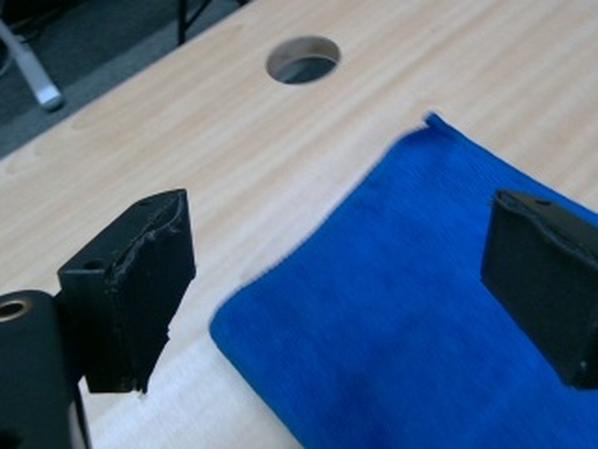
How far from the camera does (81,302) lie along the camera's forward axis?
0.228 ft

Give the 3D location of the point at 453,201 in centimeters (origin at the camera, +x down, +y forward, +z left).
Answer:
(-1.1, 19.3, -7.5)

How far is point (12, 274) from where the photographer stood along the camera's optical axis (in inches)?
8.56

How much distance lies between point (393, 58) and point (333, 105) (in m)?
0.054

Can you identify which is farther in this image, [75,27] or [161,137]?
[75,27]

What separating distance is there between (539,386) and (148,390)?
155 millimetres

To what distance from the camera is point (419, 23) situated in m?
0.270

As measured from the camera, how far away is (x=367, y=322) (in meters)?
0.170

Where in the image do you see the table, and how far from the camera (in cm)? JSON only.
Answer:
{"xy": [148, 141], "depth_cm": 25.4}

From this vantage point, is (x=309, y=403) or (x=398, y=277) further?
(x=398, y=277)

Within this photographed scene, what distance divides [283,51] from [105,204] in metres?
0.155

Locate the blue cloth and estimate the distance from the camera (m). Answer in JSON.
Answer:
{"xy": [421, 309], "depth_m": 0.169}

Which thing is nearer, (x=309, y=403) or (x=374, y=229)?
(x=309, y=403)

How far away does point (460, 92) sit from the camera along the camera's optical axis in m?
0.231

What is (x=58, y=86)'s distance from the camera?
144.9cm

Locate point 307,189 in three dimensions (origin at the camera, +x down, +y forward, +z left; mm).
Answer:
(-18, 213, -5)

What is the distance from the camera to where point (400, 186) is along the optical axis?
20.4 cm

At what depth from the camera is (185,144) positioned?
0.246m

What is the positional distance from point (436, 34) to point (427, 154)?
0.341ft
